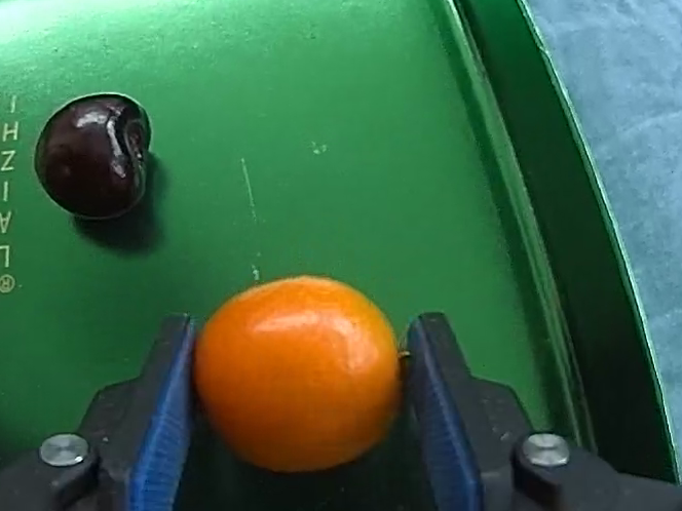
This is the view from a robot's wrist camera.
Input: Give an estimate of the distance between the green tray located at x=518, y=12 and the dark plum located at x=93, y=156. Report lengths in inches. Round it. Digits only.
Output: 4
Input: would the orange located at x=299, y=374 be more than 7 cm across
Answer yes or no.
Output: No.
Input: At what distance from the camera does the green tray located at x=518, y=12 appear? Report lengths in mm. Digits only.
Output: 146
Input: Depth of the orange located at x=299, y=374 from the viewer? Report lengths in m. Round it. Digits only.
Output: 0.10
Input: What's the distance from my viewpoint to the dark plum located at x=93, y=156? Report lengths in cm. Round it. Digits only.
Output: 13
